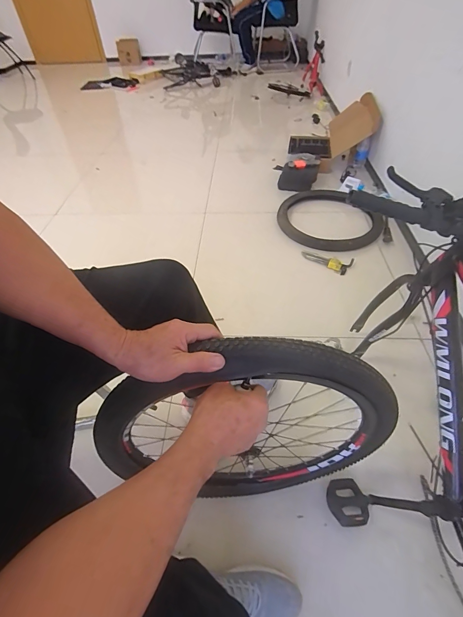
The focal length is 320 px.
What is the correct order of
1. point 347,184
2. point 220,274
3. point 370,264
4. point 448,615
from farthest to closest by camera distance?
point 347,184
point 220,274
point 370,264
point 448,615

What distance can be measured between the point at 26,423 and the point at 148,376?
139 mm

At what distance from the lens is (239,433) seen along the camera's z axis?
1.205 feet

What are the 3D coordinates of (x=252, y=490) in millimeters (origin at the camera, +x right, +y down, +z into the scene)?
(48, 421, 741)

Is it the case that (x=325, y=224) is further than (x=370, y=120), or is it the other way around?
(x=370, y=120)

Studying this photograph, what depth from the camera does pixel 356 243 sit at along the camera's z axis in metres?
1.36

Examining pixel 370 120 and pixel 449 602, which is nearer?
pixel 449 602

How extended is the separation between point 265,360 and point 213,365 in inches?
2.63

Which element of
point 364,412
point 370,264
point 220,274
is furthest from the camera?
point 220,274

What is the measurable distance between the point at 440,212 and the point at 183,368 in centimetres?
48.2

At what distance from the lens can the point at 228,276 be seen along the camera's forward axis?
4.823ft

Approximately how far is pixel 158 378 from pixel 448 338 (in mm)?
586

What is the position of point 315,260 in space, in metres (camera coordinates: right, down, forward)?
(0.354, -0.201, 1.344)

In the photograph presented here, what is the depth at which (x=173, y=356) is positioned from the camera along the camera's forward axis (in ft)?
1.29

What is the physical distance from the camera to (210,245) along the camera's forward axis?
1560 mm

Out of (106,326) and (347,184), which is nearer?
(106,326)

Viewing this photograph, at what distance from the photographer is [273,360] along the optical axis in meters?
0.41

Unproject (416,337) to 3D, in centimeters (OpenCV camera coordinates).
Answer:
(60.2, 9.5, 104.2)

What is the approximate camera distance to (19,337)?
0.39 m

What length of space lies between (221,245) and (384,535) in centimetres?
122.3

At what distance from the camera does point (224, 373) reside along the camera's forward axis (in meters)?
0.41

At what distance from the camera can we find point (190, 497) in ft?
0.95

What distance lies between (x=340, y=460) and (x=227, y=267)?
39.25 inches
